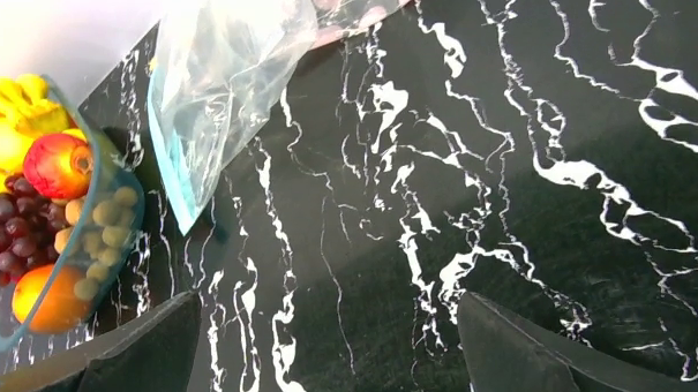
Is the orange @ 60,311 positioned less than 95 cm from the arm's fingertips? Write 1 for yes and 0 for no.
1
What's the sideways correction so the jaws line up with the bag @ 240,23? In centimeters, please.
The lateral offset of the bag @ 240,23 from the gripper fingertips is 7.7 cm to the left.
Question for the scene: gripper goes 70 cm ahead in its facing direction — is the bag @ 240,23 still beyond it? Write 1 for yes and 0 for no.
0
